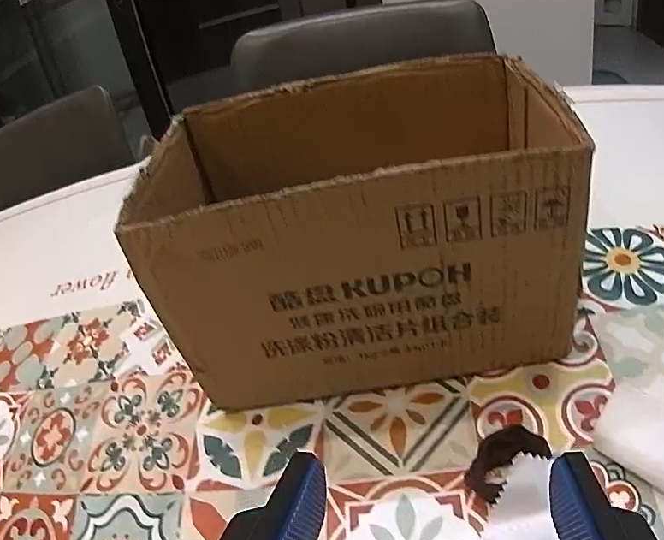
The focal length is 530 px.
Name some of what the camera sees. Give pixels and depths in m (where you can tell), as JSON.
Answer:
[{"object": "cardboard box", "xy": [358, 263], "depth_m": 0.251}, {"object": "crumpled white cloth", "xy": [530, 537], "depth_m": 0.219}, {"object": "dark scrunchie", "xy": [504, 459]}]

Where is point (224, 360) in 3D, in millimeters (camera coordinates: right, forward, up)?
(-63, 299, -51)

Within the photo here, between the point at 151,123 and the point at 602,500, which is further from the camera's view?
the point at 151,123

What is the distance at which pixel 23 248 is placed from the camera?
62.2 cm

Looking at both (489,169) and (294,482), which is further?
(489,169)

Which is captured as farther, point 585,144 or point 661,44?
point 661,44

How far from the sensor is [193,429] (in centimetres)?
33.6

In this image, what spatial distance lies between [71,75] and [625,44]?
3.001 metres

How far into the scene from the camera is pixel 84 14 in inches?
55.90

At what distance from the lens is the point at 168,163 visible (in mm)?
319

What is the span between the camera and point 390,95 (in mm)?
342

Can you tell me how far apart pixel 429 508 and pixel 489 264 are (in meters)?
0.134

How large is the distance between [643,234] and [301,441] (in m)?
0.310

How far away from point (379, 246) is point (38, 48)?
1776 mm

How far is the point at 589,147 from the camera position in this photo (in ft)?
0.689

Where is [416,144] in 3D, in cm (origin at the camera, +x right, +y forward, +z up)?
(5.7, 36.5, 9.0)

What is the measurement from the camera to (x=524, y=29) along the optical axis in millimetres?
1307

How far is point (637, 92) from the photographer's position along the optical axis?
1.850ft
